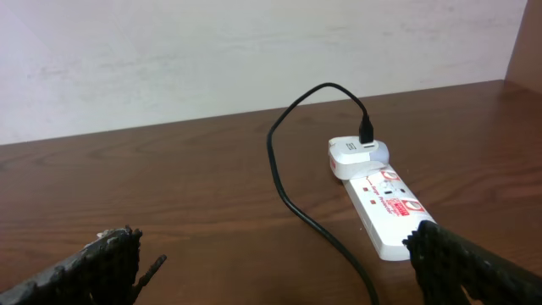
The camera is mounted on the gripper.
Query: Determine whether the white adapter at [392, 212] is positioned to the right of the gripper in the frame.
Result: yes
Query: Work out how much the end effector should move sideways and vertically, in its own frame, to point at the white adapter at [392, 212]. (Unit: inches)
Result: 5.1 in right, 4.2 in down
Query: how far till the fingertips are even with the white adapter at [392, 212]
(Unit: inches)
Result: 6.5 in
